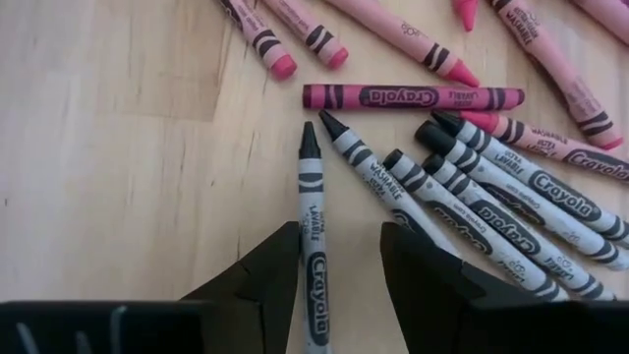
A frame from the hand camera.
Looking through the camera, the spot at (x=434, y=188) is about 10.8 centimeters away.
In camera coordinates, the spot at (x=106, y=333) has a depth of 3.5 centimeters.
Comparing the spot at (x=441, y=333) with the spot at (x=366, y=48), the object at greater depth is the spot at (x=366, y=48).
The z-distance from the camera to the spot at (x=309, y=91) is 10.9 centimeters.
In camera coordinates, the spot at (x=20, y=121) has a depth of 10.4 centimeters.
Taking depth into account, the spot at (x=97, y=246) and the spot at (x=309, y=91) are 8.5 centimeters apart.
Along the camera's viewing axis, the spot at (x=97, y=246) is 10.2 centimeters out.
